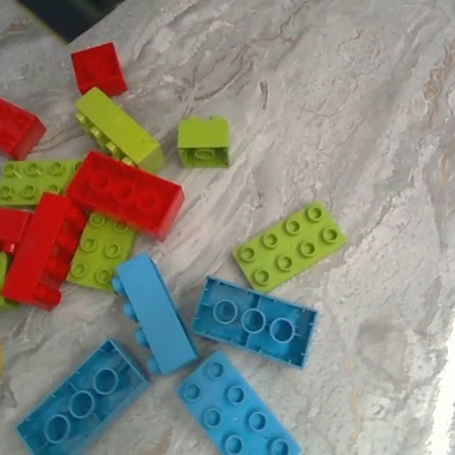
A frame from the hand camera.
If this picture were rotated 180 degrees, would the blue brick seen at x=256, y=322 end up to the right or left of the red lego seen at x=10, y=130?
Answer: left
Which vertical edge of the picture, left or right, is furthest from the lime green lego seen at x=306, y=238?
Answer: left
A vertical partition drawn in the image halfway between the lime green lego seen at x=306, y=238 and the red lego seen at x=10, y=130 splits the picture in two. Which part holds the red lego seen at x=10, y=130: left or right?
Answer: left
